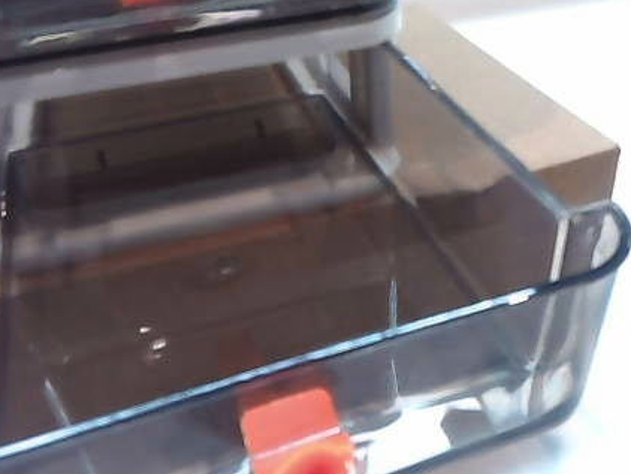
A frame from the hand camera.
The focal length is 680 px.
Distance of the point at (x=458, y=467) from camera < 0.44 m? Yes.
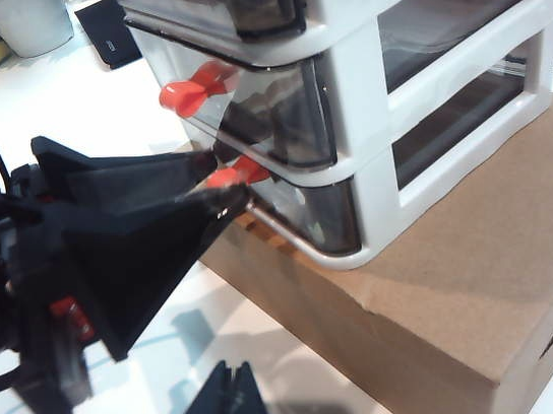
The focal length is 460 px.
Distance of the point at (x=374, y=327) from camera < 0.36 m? Yes.
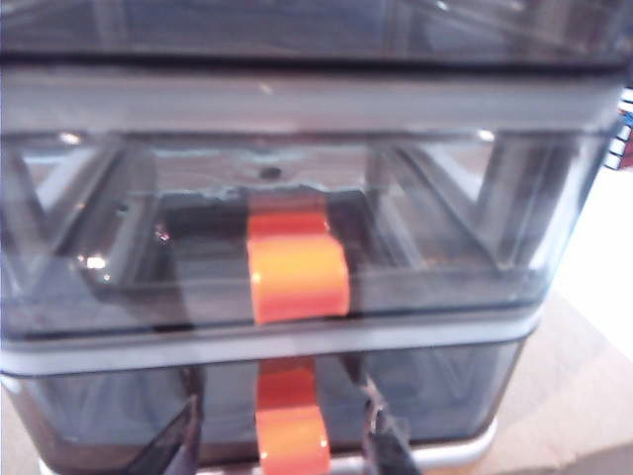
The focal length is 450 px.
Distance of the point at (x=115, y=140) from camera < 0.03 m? No.
